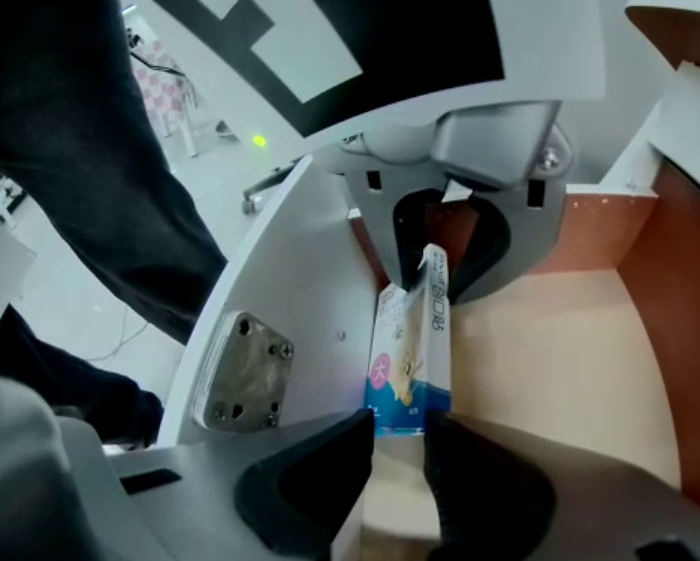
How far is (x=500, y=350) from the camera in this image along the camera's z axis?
6.00 inches

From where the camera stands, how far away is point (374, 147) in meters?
0.095

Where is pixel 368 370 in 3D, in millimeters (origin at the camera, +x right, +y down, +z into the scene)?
(12, 67, 161)

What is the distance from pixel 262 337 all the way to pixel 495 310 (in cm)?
18.5

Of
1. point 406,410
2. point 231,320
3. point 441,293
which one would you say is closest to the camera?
point 231,320

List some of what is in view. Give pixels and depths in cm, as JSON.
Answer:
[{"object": "beige floor", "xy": [564, 341], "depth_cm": 13.1}, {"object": "metal plate", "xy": [246, 373], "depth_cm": 7.9}]

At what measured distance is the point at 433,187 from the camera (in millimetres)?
102

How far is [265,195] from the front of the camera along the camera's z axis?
111.6 cm

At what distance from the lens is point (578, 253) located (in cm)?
14.5

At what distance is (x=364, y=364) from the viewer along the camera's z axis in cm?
16.0

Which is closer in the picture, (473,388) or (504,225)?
(504,225)

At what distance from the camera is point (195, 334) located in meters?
0.080

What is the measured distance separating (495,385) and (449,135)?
0.171 m

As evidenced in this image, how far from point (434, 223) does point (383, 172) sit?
78mm

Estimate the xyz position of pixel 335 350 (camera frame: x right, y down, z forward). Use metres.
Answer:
(-0.010, 0.043, 0.137)

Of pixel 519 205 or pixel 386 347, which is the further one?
pixel 386 347

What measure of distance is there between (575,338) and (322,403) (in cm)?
20.7

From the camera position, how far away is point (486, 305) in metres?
0.179
